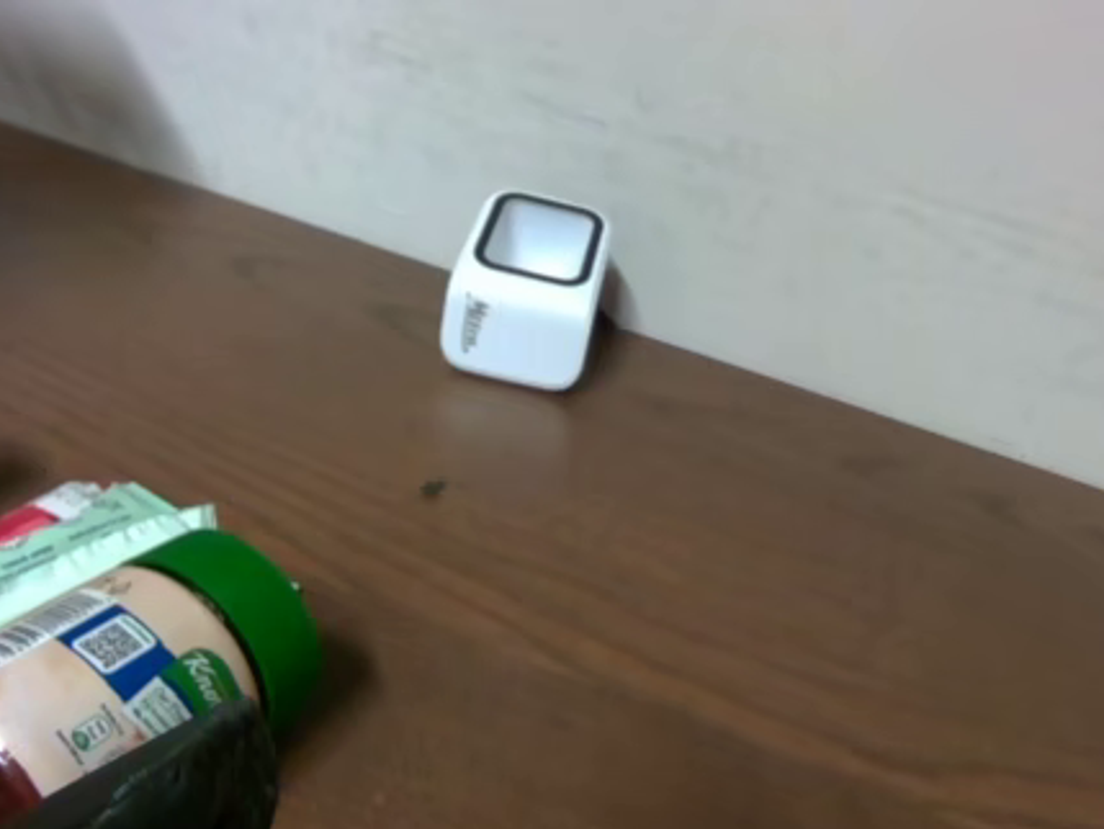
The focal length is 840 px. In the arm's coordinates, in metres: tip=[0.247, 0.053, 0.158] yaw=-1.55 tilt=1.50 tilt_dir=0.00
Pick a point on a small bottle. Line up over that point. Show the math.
Small bottle: at (181, 634)
Spot straight below the gripper: below the picture
Offset right in the picture ≈ -0.114 m
Offset up in the picture ≈ 0.105 m
Picture right, in the arm's axes = (cos(yaw), sin(yaw)) = (cos(-1.55), sin(-1.55)) = (0.021, -1.000)
Picture up, in the arm's axes = (-sin(yaw), cos(yaw)) = (1.000, 0.021)
Move = offset right · picture right + offset up · picture up = -0.114 · (0.021, -1.000) + 0.105 · (1.000, 0.021) = (0.103, 0.116) m
Target = tip + move = (0.247, 0.053) + (0.103, 0.116) = (0.350, 0.169) m
Distance to move = √(0.103² + 0.116²) = 0.155 m
Lined up already (within 0.02 m)? 0.155 ≥ 0.02, so no
